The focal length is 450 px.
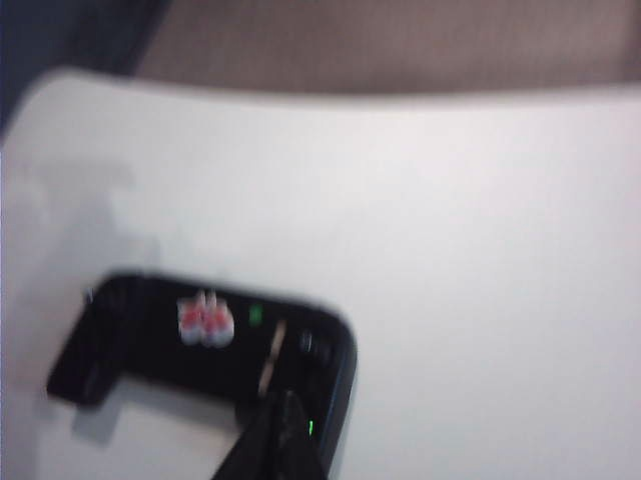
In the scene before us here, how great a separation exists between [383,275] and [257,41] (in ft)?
4.424

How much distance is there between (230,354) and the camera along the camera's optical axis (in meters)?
0.311

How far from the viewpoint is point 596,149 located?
0.318 meters

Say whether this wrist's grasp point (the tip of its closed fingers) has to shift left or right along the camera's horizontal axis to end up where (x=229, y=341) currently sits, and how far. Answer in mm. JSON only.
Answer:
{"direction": "left", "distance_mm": 58}

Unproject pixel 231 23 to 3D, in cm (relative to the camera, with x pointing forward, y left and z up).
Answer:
(154.2, 31.8, 72.6)

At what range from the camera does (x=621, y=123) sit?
0.320 metres

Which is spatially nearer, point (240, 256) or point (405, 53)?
point (240, 256)

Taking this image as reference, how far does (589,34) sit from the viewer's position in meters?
1.124

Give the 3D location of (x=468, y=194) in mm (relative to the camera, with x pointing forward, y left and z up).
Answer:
(334, -104, 32)

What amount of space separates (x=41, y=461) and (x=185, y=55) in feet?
4.791

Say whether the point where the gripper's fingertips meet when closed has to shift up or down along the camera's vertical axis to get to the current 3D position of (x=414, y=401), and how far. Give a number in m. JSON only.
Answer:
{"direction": "down", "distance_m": 0.068}

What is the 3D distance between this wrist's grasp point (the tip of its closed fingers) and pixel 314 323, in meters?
0.208

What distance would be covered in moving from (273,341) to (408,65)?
1129 millimetres

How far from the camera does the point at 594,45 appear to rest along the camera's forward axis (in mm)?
1110

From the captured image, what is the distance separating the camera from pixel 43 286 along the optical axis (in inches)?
16.43

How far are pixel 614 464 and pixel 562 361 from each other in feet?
0.195

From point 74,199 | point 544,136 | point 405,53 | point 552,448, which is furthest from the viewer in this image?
point 405,53

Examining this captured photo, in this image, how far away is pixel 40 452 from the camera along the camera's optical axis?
1.180ft

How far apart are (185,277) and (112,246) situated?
3.42 inches

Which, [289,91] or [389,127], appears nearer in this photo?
[389,127]

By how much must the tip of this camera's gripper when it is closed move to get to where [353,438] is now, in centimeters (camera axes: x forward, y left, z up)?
(20.3, -2.6, -9.4)

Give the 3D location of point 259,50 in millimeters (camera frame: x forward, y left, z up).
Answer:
(1457, 211, 600)

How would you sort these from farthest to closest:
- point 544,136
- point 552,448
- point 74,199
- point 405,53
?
point 405,53
point 74,199
point 544,136
point 552,448

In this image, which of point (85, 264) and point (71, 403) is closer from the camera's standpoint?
point (71, 403)

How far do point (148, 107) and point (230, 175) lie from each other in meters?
0.136

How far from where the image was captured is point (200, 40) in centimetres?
155.9

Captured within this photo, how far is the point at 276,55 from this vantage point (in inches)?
56.21
